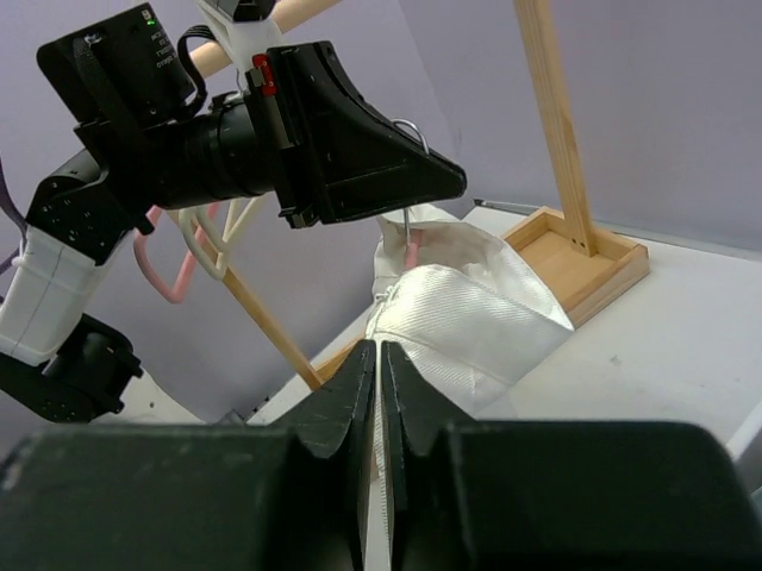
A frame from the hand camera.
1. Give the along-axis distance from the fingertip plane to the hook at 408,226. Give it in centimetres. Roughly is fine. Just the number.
15
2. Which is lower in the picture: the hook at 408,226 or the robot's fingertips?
the robot's fingertips
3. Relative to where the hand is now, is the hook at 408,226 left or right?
right
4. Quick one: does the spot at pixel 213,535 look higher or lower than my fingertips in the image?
lower
